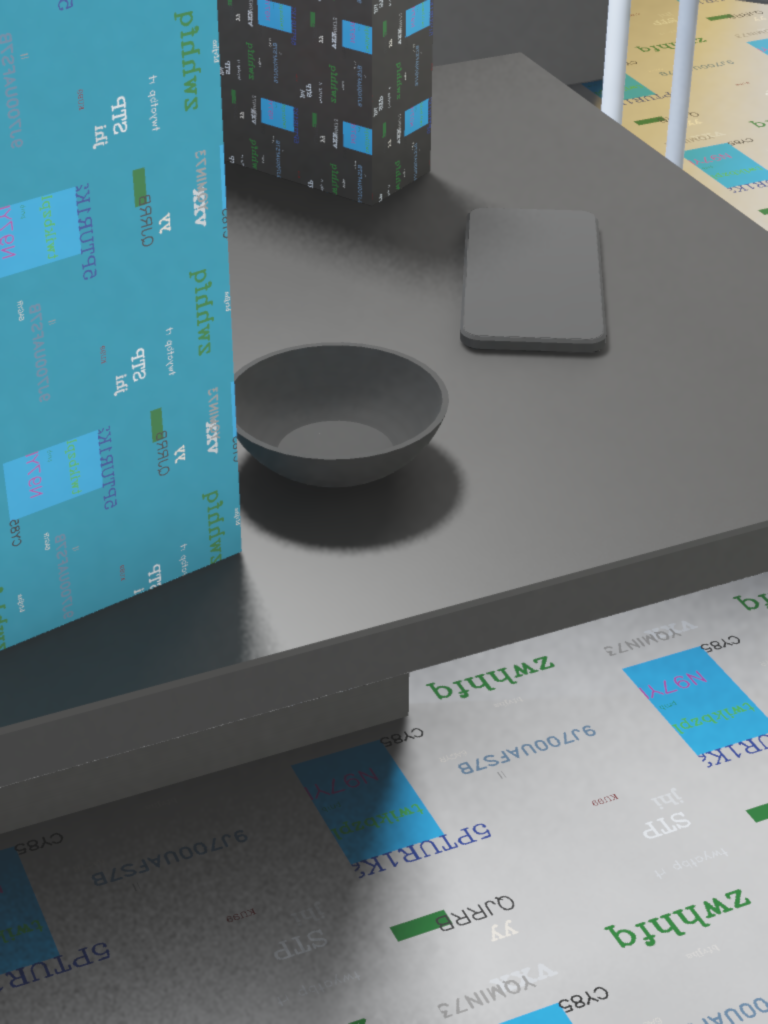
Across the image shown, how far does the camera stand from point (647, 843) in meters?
1.782

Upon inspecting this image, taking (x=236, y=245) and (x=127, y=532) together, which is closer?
(x=127, y=532)

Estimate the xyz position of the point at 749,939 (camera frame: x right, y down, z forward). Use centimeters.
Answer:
(31.7, 37.0, 168.5)

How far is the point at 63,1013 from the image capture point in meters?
1.613

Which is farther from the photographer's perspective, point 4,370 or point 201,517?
point 201,517

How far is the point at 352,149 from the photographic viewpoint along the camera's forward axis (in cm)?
113.7

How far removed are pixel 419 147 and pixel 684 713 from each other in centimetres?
91.5

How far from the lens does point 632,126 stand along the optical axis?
3153 millimetres

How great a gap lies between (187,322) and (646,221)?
0.435 meters

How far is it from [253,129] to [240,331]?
0.205m

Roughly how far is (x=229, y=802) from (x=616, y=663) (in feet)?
1.437

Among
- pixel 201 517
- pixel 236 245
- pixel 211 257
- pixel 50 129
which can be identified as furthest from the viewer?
pixel 236 245

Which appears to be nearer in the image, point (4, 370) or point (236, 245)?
point (4, 370)

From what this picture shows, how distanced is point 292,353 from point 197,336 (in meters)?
0.158

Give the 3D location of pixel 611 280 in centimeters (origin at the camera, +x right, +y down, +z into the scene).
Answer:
(12.5, -12.8, 107.2)

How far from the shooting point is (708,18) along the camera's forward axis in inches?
140.44

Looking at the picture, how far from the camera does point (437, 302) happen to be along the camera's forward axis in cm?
105.0

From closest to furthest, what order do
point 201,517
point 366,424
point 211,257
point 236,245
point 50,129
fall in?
point 50,129 → point 211,257 → point 201,517 → point 366,424 → point 236,245

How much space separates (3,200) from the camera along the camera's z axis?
2.297ft

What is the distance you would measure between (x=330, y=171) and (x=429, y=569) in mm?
387

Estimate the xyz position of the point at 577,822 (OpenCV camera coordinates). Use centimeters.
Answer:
(18.0, 28.8, 180.5)

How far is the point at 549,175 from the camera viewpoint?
1187mm

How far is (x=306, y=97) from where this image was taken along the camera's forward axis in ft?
3.738
